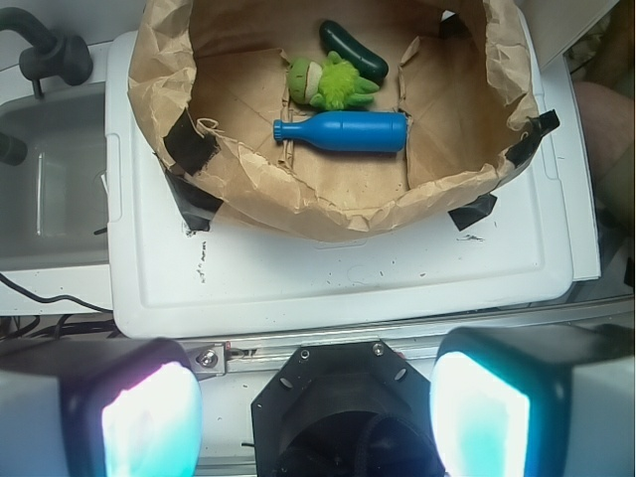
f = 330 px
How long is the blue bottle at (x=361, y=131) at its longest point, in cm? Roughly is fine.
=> 11
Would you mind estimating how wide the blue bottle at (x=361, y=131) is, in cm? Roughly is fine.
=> 3
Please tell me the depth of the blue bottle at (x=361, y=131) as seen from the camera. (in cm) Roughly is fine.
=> 26
